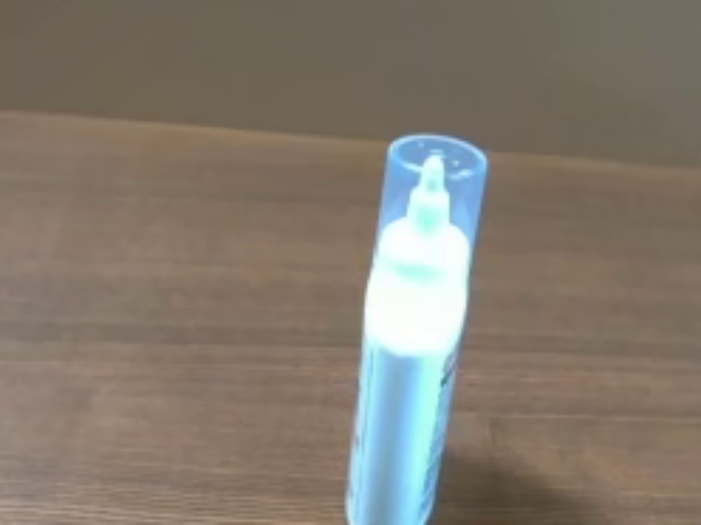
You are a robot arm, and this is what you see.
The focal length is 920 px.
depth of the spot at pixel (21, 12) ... 59.2 cm
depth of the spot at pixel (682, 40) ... 59.4 cm
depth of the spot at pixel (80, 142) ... 59.2 cm
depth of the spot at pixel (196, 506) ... 33.2 cm
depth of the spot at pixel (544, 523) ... 33.8 cm
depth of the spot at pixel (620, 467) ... 36.7 cm
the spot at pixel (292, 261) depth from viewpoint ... 48.5 cm
